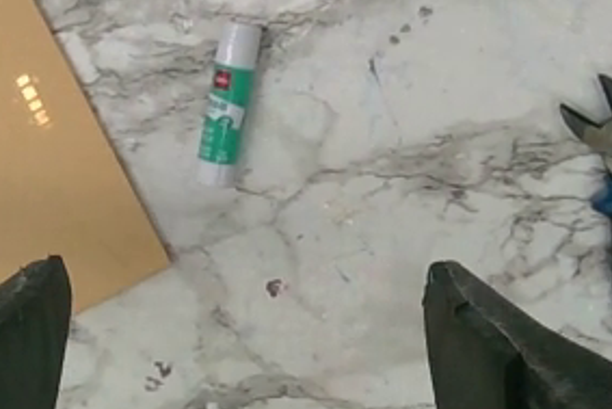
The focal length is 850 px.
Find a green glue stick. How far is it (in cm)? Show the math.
Location: (238, 46)
Edges: (213, 185), (242, 24)
Span in the image = √((242 − 213)² + (185 − 24)²) = 164 px
Physical span ≈ 8.2 cm
Depth = focal length × physical span / span in the image = 850 × 8.2 / 164 = 42.5 cm
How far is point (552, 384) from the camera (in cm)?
8.9
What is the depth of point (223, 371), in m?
0.449
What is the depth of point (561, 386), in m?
0.088
